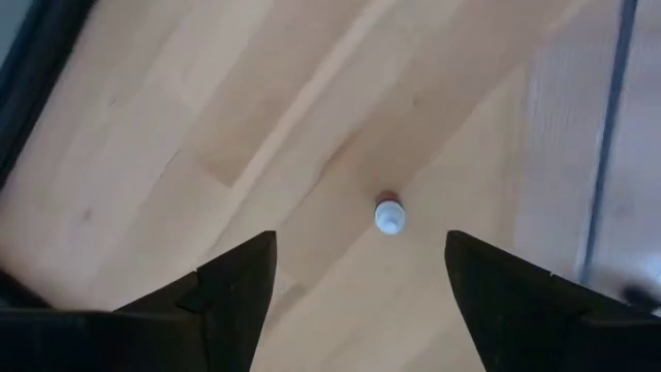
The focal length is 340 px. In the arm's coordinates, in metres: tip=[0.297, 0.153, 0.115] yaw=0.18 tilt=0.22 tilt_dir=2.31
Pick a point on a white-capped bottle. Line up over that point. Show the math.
White-capped bottle: pixel (388, 216)
Spot straight below the gripper: (370, 186)
Gap right in the picture ~ 0.012 m
Gap up in the picture ~ -0.014 m
Picture right, in the arm's axes = (cos(yaw), sin(yaw)) = (cos(0.18), sin(0.18)) = (0.984, 0.179)
Picture up, in the arm's axes = (-sin(yaw), cos(yaw)) = (-0.179, 0.984)
Move = gap right * picture right + gap up * picture up = 0.012 * (0.984, 0.179) + (-0.014) * (-0.179, 0.984) = (0.014, -0.012) m
New position = tip + move = (0.297, 0.153) + (0.014, -0.012) = (0.311, 0.141) m
Distance to move = sqrt(0.014**2 + (-0.012)**2) = 0.018 m
Lined up to begin with (within 0.02 m)? 0.018 < 0.02, so yes
